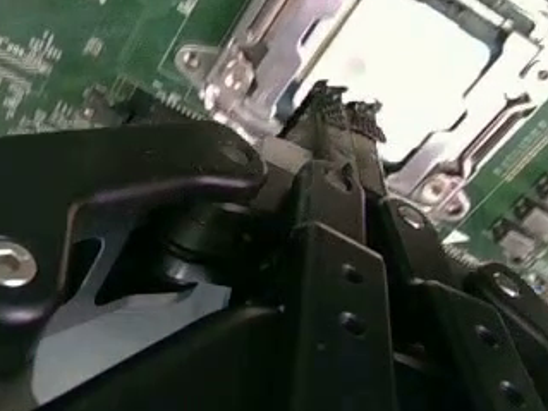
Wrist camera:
Q1. From the camera, how far is the spot at (7, 198)?
A1. roughly 7.8 centimeters

Q2. In terms of distance to the camera, which is greater: the spot at (184, 195) or the spot at (389, 222)?
A2. the spot at (389, 222)

Q3. how much further is the spot at (174, 215) than the spot at (78, 215) from the cam
A3. roughly 2.0 centimeters

